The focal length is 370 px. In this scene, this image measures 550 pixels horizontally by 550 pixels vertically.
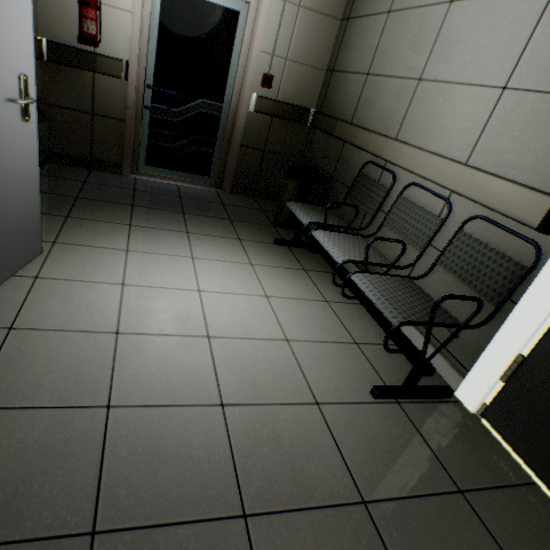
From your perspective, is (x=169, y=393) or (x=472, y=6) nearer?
(x=169, y=393)

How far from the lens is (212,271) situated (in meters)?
2.80

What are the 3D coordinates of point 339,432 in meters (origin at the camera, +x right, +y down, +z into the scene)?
(0.30, 0.75, 1.74)

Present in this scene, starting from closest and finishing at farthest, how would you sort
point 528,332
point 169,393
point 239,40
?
point 169,393 → point 528,332 → point 239,40

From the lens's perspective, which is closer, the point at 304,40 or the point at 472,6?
the point at 472,6

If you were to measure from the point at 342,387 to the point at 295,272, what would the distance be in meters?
1.33

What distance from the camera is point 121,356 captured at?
1.77m

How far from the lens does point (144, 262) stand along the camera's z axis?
2.64 meters

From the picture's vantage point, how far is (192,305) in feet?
7.62

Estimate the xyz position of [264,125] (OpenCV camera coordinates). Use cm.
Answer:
(-14, -181, 452)

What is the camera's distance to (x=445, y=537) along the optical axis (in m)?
1.43

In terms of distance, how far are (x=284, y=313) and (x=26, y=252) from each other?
1.68 metres

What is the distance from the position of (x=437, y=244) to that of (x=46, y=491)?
253 centimetres

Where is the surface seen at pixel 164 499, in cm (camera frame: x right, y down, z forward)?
(-39, 79, 124)

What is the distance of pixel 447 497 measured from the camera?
160 cm

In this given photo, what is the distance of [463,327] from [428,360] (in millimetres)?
247

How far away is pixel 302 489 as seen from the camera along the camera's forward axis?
4.68ft

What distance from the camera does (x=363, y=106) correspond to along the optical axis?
3.61 metres

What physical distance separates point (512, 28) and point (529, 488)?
8.11 ft

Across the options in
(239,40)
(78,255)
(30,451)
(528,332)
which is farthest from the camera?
(239,40)

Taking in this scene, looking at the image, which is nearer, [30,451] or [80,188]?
[30,451]

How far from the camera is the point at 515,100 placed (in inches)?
86.2

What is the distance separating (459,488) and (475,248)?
129 cm
